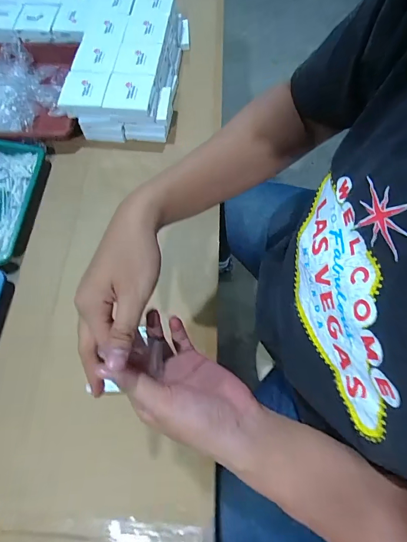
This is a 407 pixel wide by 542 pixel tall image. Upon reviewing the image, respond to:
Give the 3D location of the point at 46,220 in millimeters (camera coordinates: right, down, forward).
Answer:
(-289, -98, 611)

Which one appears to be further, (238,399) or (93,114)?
(93,114)

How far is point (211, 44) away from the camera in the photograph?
1.068 metres

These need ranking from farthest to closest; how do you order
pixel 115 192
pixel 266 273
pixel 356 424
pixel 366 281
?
pixel 115 192 → pixel 266 273 → pixel 356 424 → pixel 366 281

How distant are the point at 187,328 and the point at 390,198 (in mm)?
370

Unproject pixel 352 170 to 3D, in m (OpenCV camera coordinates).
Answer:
(0.134, -0.092, 0.297)

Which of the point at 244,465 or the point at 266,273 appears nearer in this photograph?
the point at 244,465

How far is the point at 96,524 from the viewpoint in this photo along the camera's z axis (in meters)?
0.509

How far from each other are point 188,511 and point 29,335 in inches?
13.56

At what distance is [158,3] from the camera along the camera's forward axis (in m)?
0.603

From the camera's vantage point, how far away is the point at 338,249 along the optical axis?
0.320m

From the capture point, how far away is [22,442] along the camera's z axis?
0.537 m

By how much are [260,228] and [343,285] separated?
0.314 m

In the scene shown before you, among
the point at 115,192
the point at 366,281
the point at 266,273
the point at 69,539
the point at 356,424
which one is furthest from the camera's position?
the point at 115,192

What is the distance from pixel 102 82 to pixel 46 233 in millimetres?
297

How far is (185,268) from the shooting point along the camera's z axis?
0.600 metres

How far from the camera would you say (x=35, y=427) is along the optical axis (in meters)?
0.552

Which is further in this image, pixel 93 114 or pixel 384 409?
pixel 93 114

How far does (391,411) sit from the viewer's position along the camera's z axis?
276mm

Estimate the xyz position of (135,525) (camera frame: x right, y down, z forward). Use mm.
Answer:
(-88, 315, 505)

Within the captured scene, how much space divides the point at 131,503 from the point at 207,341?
22.6cm

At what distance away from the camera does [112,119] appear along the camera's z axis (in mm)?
598

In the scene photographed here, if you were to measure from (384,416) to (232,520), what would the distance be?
350mm
